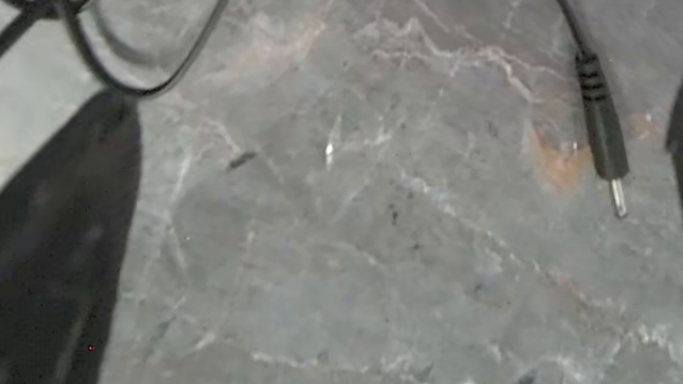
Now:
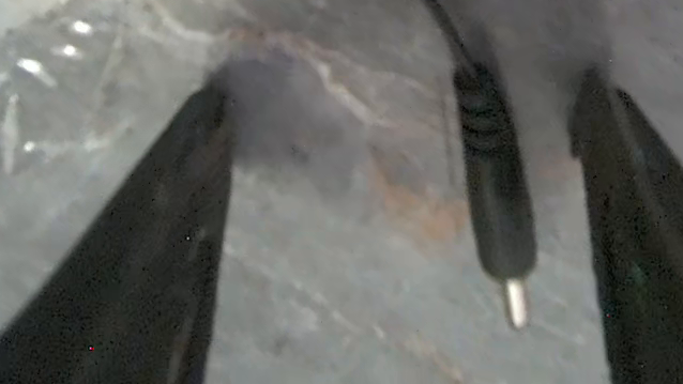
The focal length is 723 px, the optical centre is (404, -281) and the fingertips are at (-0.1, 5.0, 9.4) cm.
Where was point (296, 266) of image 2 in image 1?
[489, 218]
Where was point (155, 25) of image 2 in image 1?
[423, 49]
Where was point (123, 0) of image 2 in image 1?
[408, 35]
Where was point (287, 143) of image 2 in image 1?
[487, 123]
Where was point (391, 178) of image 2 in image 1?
[543, 140]
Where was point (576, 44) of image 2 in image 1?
[630, 36]
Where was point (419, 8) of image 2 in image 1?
[558, 20]
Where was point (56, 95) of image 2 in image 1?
[364, 105]
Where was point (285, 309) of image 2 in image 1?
[482, 256]
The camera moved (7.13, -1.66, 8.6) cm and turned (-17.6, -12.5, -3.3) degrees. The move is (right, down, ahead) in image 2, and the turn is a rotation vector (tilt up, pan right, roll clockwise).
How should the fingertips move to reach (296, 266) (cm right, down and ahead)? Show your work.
In image 1: (489, 218)
Lens distortion: small
Without the rotation = (489, 218) rotated by (17.6, 12.5, 3.3) degrees = (611, -39)
Shift in x = 611 − 296 = 315 px
Pixels from centre = 611 − 404 = 207 px
Depth = (focal length × move right − pixels from centre × move ahead) ÷ shift = (723 × 7.13 − 207 × 8.6) ÷ 315 = (5154.99 − 1780.2) ÷ 315 = 3374.79 ÷ 315 = 10.7 cm
Right of the camera ≈ -1.6 cm
Down from the camera ≈ 7.6 cm
From the fingertips = (right, down, depth) − fingertips = (-1.6, 7.6, 10.7) − (-0.1, 5.0, 9.4) = (-1.5, 2.6, 1.3) cm
Between the fingers? no
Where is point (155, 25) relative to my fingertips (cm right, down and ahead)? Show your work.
In image 1: (423, 49)
Lens distortion: small
Without the rotation = (423, 49) rotated by (17.6, 12.5, 3.3) degrees = (565, -184)
Shift in x = 565 − 155 = 410 px
Pixels from centre = 565 − 404 = 161 px
Depth = (focal length × move right − pixels from centre × move ahead) ÷ shift = (723 × 7.13 − 161 × 8.6) ÷ 410 = (5154.99 − 1384.6) ÷ 410 = 3770.39 ÷ 410 = 9.2 cm
Right of the camera ≈ -3.2 cm
Down from the camera ≈ 3.7 cm
From the fingertips = (right, down, depth) − fingertips = (-3.2, 3.7, 9.2) − (-0.1, 5.0, 9.4) = (-3.1, -1.3, -0.2) cm
Between the fingers? maybe
